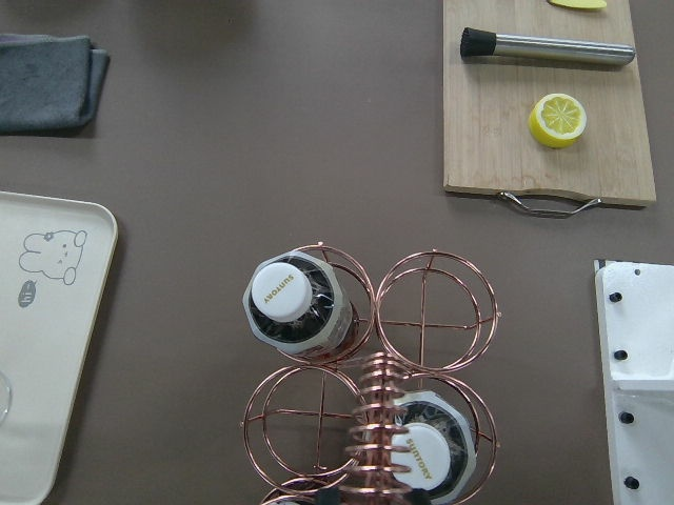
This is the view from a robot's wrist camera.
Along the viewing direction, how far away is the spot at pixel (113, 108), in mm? 566 mm
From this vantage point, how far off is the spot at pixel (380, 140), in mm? 570 mm
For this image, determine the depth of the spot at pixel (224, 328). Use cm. 50.3 cm
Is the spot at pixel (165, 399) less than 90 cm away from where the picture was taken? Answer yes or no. Yes
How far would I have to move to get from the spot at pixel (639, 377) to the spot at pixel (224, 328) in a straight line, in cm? 42.4 cm
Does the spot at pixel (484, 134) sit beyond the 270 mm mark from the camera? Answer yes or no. Yes
